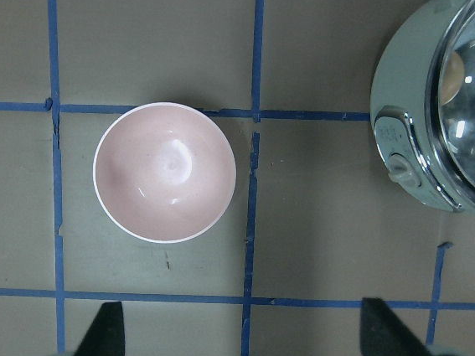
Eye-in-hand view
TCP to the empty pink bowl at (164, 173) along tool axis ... 31 centimetres.
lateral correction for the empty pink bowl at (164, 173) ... Left: 7 centimetres.
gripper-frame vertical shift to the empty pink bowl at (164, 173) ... Up: 2 centimetres.
